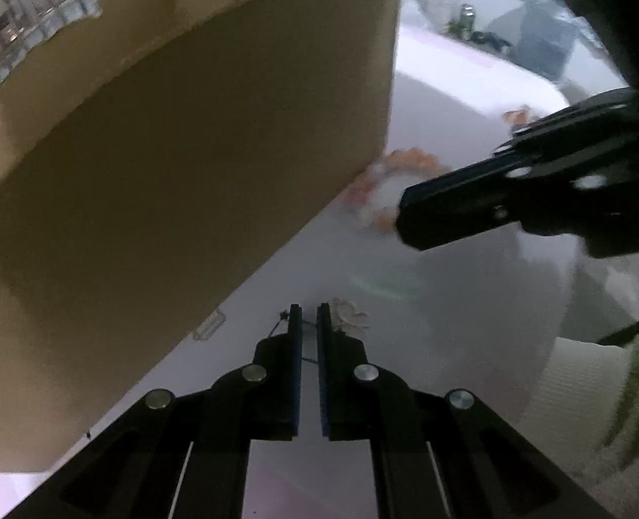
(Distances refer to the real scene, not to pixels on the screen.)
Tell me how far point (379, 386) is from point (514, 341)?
0.285 feet

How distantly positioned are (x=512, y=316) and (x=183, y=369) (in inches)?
6.13

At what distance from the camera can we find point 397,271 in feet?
0.46

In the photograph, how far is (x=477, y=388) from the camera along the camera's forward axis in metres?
0.11

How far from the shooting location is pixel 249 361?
4.99 inches

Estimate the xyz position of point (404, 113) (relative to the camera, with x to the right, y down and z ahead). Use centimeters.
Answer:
(5.8, -9.8, 18.6)

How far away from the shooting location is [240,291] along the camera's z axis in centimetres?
14.1

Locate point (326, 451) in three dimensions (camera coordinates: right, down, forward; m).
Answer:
(0.003, 0.078, 0.108)

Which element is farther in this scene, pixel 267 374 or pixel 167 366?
pixel 167 366

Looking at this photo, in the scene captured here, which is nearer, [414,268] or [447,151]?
[414,268]

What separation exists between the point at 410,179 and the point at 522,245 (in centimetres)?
7.3

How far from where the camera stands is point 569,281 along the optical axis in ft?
0.42

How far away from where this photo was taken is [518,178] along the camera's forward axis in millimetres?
80

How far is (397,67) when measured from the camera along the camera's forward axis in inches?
8.38

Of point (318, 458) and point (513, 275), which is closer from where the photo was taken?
point (318, 458)

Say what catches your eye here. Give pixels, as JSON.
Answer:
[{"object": "small gold clover chain", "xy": [350, 316]}, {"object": "cardboard box", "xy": [157, 169]}]

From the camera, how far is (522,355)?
11.7 centimetres

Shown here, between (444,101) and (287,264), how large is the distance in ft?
0.54
